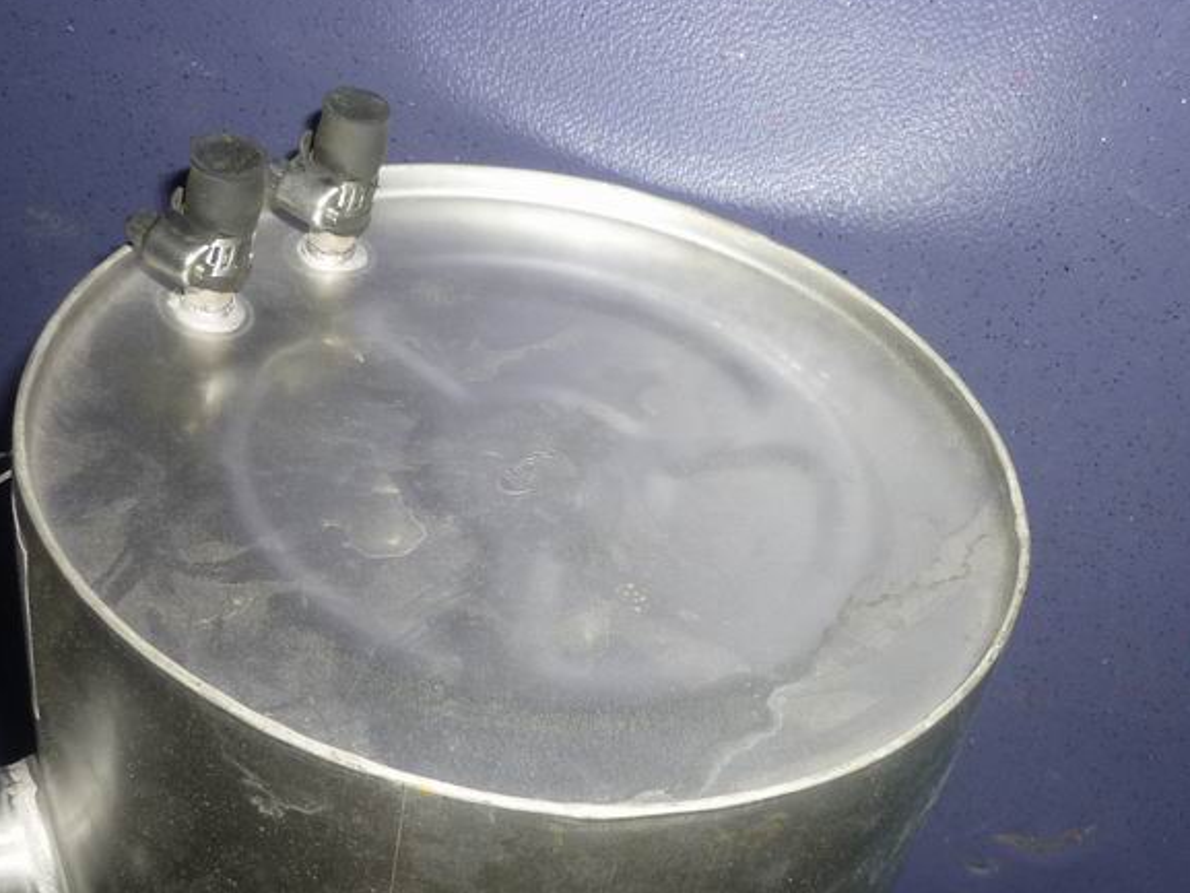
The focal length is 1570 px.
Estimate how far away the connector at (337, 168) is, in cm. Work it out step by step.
Edge pixels: (350, 87), (309, 263)
Real size ≈ 6.1 cm
Apparent size = √((350 − 309)² + (263 − 87)²) = 181 px
Depth = focal length × real size / apparent size = 1570 × 6.1 / 181 = 52.9 cm
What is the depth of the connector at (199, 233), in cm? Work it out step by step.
Edge pixels: (225, 134), (192, 329)
Real size ≈ 6.2 cm
Apparent size = √((225 − 192)² + (329 − 134)²) = 198 px
Depth = focal length × real size / apparent size = 1570 × 6.2 / 198 = 49.2 cm
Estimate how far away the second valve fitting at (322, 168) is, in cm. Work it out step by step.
Edge pixels: (354, 87), (318, 270)
Real size ≈ 6.3 cm
Apparent size = √((354 − 318)² + (270 − 87)²) = 187 px
Depth = focal length × real size / apparent size = 1570 × 6.3 / 187 = 52.9 cm
